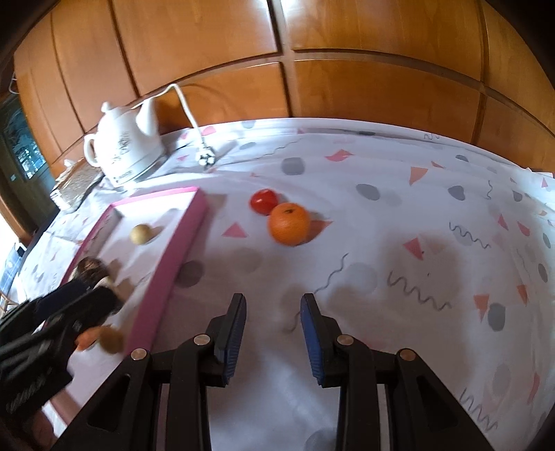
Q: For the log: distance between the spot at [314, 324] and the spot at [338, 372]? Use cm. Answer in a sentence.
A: I'd say 2.9 cm.
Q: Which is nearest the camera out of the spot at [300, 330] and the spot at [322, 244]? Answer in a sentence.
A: The closer one is the spot at [300, 330].
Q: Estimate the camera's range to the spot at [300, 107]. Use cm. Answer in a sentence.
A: The spot at [300, 107] sits about 34.8 cm away.
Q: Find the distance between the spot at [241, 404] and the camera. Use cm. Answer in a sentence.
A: It's roughly 11.5 cm from the lens.
